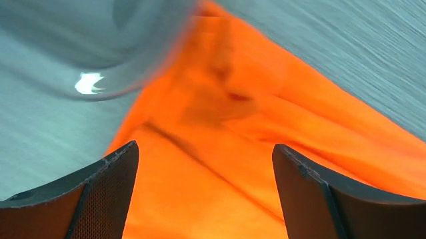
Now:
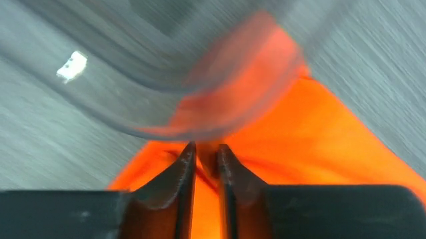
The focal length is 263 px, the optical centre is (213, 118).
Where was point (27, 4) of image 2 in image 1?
[2, 30]
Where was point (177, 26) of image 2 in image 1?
[123, 24]
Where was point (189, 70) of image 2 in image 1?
[140, 58]
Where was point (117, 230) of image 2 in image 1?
on the gripper
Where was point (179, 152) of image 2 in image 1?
[143, 127]
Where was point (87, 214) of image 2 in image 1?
on the gripper
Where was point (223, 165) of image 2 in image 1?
on the gripper
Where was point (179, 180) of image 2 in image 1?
on the gripper
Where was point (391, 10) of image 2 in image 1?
out of view
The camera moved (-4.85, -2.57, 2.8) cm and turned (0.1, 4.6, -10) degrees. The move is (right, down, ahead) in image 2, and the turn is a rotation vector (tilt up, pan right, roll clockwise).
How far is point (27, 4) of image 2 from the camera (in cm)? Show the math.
Same point in image 1: (2, 30)
Lens distortion: small
Corrected for the turn = (2, 30) rotated by (-0.1, -4.6, 10) degrees = (-14, -15)
Disparity in x = -14 - 27 = -41 px
Pixels from centre = -14 - 213 = -227 px
Depth = (focal length × move right - pixels from centre × move ahead) / disparity = (263 × (-4.85) - (-227) × 2.8) / (-41) = (-1275.55 - (-635.6)) / (-41) = -639.95 / (-41) = 15.6 cm
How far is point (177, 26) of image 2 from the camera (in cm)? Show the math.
Same point in image 1: (123, 24)
Lens distortion: small
Corrected for the turn = (123, 24) rotated by (-0.1, -4.6, 10) degrees = (117, 5)
Disparity in x = 117 - 177 = -60 px
Pixels from centre = 117 - 213 = -96 px
Depth = (focal length × move right - pixels from centre × move ahead) / disparity = (263 × (-4.85) - (-96) × 2.8) / (-60) = (-1275.55 - (-268.8)) / (-60) = -1006.75 / (-60) = 16.8 cm
